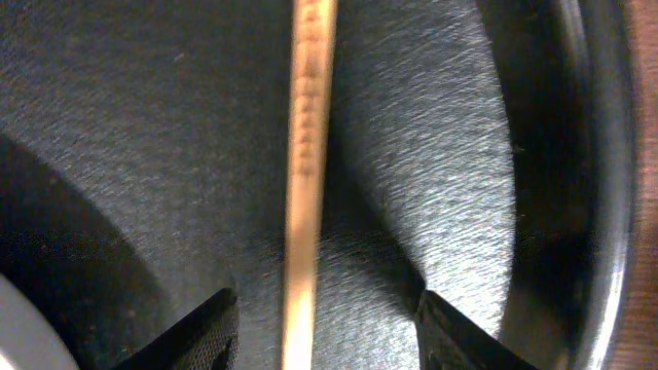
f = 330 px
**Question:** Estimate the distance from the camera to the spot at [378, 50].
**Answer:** 80 millimetres from the camera.

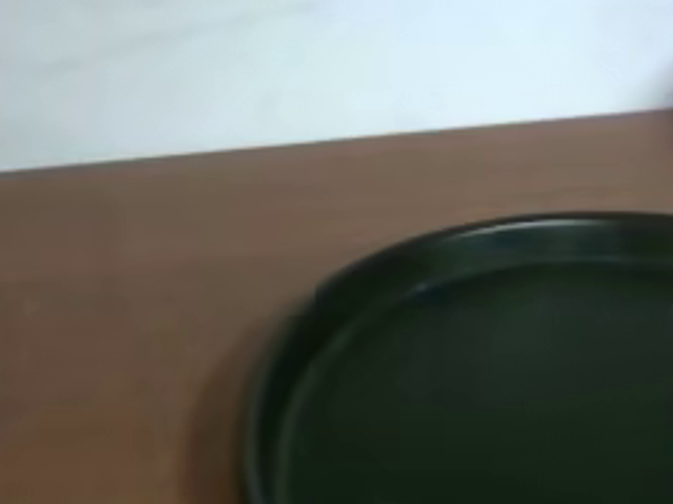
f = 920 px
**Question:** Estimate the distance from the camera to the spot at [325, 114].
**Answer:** 645 millimetres from the camera.

